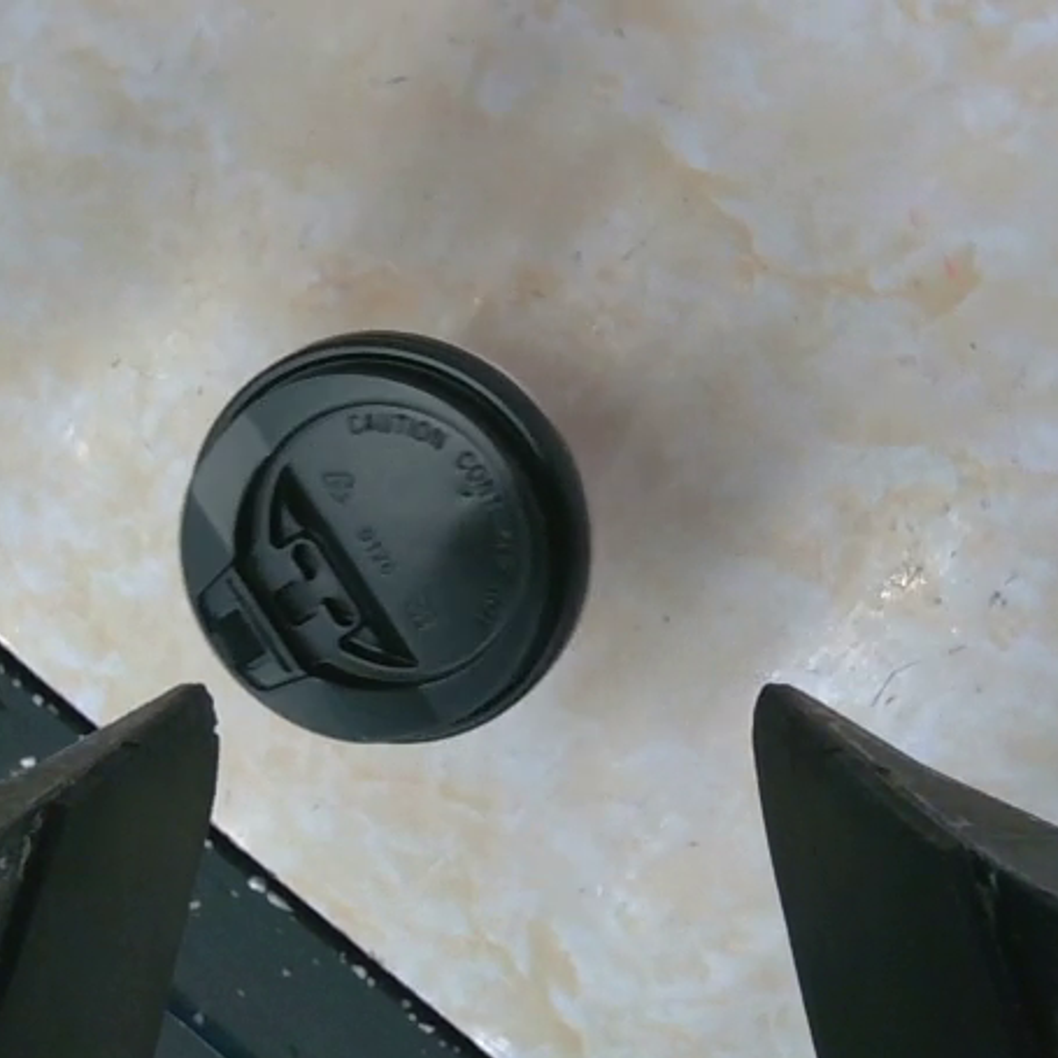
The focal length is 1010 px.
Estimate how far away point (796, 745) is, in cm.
12.9
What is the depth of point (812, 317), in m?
0.280
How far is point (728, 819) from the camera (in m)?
0.310
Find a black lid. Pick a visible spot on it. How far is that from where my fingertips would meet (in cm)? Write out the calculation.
Where the fingertips would meet: at (485, 703), depth ≈ 14.9 cm
Black lid: at (384, 510), depth ≈ 20.5 cm
Forward = object depth − fingertip depth = 20.5 − 14.9 = 5.6 cm
Right of the fingertips ≈ -2.2 cm
Down from the fingertips ≈ -3.2 cm
Total distance = √(forward² + right² + down²) = √(5.6² + (-2.2)² + (-3.2)²) = 6.8 cm
